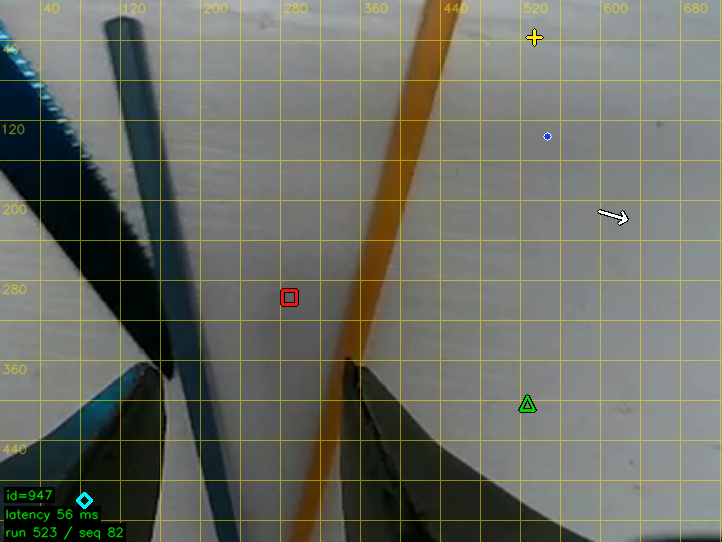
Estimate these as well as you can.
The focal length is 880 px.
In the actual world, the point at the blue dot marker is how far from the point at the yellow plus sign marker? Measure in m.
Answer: Approximately 0.021 m.
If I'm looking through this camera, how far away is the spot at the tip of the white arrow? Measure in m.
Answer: It's about 0.203 m away.
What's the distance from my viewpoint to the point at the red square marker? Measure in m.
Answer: I'd say 0.206 m.
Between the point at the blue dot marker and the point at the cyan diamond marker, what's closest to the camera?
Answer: The nearer one is the point at the cyan diamond marker.
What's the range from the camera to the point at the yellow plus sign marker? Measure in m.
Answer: Roughly 0.192 m from the viewpoint.
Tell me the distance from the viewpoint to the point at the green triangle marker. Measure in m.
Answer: That's 0.215 m.
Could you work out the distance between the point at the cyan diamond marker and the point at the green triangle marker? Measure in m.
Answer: ~0.144 m
